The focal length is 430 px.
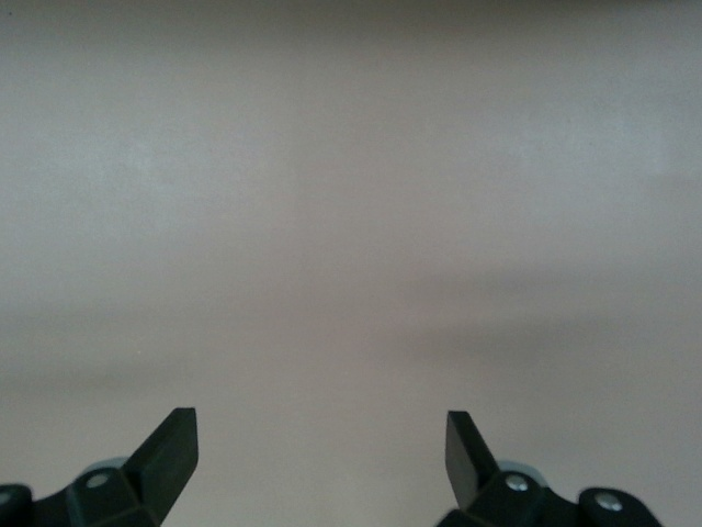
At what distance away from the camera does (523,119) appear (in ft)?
1.766

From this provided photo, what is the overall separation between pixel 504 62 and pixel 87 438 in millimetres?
744

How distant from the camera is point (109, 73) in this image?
1.692 feet

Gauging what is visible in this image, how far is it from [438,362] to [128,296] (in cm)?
42.1

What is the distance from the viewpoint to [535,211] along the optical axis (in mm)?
555

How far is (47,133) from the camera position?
1.716 feet

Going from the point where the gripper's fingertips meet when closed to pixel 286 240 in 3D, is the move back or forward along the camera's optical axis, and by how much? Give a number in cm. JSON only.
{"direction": "forward", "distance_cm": 38.7}

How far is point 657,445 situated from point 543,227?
0.363m

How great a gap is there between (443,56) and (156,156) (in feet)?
1.249

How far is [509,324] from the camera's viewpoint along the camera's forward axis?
574 millimetres

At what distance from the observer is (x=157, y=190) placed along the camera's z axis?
537 millimetres

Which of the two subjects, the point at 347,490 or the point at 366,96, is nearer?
the point at 366,96

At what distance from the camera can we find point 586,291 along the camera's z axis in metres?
0.571

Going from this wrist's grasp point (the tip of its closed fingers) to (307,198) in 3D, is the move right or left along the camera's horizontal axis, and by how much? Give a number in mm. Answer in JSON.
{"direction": "left", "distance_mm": 48}

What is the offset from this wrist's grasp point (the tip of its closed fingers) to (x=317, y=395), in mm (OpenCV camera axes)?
(-39, 119, 417)

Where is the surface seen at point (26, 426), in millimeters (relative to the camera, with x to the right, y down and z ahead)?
(-445, 220, 573)

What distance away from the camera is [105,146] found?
0.527m

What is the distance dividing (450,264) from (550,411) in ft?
0.843

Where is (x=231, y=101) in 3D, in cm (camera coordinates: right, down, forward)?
(-15.1, -20.3, 52.5)

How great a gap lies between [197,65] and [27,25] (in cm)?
20.4

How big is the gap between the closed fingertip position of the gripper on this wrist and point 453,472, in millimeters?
51

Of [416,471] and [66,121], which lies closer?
[66,121]

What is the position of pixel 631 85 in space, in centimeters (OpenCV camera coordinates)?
(35.4, -23.0, 53.6)

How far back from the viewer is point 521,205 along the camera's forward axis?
1.815 ft
